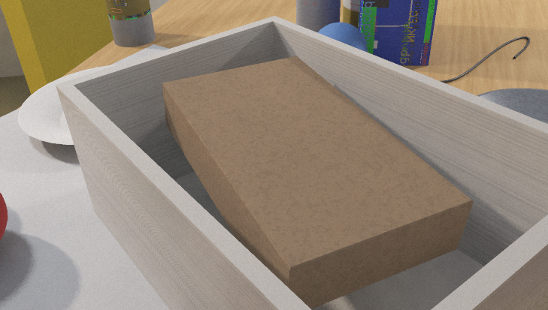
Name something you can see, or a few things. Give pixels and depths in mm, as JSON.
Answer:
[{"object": "box", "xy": [311, 179], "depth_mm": 289}]

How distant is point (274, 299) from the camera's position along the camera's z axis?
0.20 m

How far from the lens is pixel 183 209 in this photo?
0.804 feet

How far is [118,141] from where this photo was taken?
0.975 ft

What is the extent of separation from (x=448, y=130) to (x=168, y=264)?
200mm

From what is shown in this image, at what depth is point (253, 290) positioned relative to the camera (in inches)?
8.21

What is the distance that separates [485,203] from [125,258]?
260 millimetres

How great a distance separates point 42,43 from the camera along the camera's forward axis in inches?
66.49

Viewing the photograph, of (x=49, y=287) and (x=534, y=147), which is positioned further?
(x=49, y=287)

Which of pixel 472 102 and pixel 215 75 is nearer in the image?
pixel 472 102

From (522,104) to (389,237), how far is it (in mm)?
347

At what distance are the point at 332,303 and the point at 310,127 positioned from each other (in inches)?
4.63

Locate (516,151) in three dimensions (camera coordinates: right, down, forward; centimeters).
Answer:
(14.4, -0.2, 30.8)

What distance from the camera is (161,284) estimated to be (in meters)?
0.33

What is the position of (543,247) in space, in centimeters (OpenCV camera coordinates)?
(11.3, 3.9, 21.8)

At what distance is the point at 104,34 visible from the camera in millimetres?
2007

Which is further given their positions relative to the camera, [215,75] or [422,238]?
[215,75]

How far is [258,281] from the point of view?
0.21 metres
